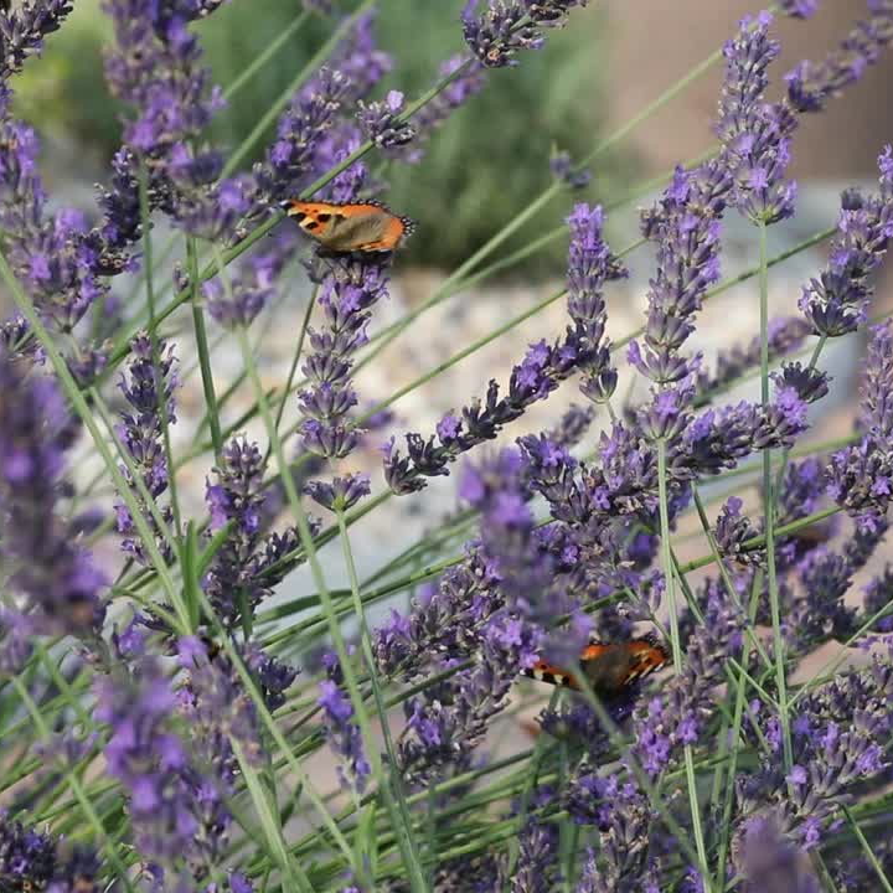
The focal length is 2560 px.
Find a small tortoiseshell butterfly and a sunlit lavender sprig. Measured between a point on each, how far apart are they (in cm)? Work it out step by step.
Small tortoiseshell butterfly: at (607, 666), depth ≈ 81.9 cm
Sunlit lavender sprig: at (37, 496), depth ≈ 60.1 cm
Difference across the image ≈ 15.8 cm
Depth difference = 81.9 - 60.1 = 21.8 cm
Total distance = sqrt(difference across the image^2 + depth difference^2) = sqrt(15.8^2 + 21.8^2) = 26.9 cm
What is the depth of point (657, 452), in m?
0.813
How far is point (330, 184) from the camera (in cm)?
92.5
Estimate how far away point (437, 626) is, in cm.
81.8
